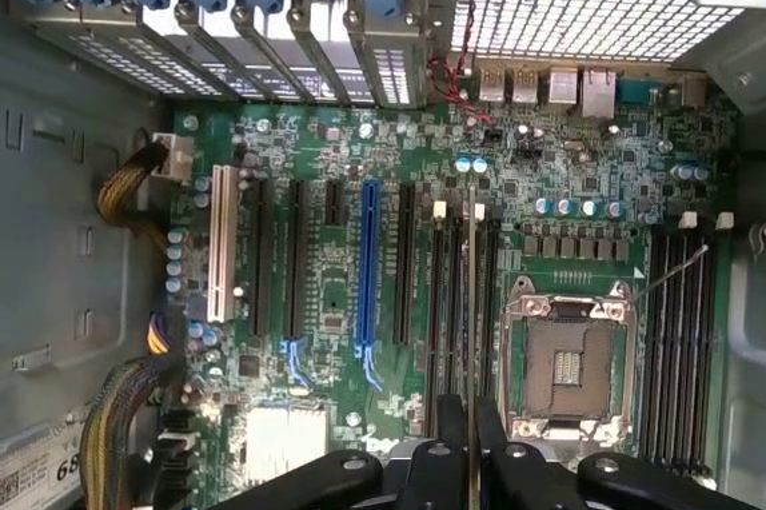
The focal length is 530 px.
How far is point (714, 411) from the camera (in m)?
0.299
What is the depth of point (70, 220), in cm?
22.9
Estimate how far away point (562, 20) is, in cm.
21.5
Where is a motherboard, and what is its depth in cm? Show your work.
Position in the image: (356, 247)
Edge pixels: (171, 306), (725, 280)
Apparent size = sqrt((725 - 171)^2 + (306 - 280)^2) = 555 px
Actual size ≈ 31.8 cm
Depth = focal length * actual size / apparent size = 530 * 31.8 / 555 = 30.4 cm
